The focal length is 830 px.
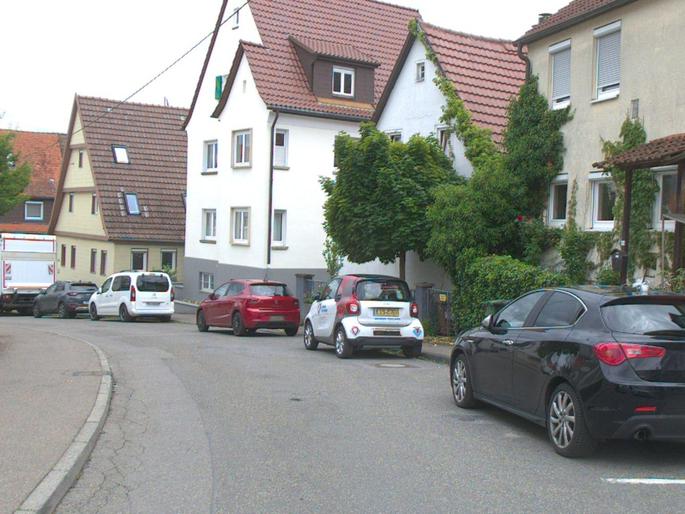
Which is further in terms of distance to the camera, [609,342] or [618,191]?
[618,191]

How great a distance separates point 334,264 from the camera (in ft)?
86.0

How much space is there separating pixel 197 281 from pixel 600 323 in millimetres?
31757

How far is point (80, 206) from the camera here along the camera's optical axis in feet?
145

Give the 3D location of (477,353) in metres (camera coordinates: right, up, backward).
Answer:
(1.53, -1.04, -9.38)

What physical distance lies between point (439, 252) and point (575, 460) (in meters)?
11.9

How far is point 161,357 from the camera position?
15.6 metres

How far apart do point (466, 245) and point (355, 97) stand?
666 inches

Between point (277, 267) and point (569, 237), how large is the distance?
53.5ft

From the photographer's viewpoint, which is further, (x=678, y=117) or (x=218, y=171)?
(x=218, y=171)

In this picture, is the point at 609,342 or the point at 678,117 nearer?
the point at 609,342

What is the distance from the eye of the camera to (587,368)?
6974 millimetres

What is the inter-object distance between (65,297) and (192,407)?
26709 millimetres

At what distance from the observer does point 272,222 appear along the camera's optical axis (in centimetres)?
3102

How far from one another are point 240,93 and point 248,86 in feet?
2.20

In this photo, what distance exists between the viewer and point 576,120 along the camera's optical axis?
17.0 metres

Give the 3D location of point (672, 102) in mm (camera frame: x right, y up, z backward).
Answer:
(5634, 2510, -14181)

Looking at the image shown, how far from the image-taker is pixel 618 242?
15.5 meters

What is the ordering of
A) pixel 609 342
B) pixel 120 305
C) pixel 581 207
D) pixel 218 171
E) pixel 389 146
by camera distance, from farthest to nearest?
pixel 218 171 > pixel 120 305 > pixel 389 146 > pixel 581 207 > pixel 609 342

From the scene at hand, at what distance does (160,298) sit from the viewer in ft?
99.5

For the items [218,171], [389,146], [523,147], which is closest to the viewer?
[523,147]

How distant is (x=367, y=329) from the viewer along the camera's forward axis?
15590 mm

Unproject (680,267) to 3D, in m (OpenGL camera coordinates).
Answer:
(5.07, -0.15, -12.46)
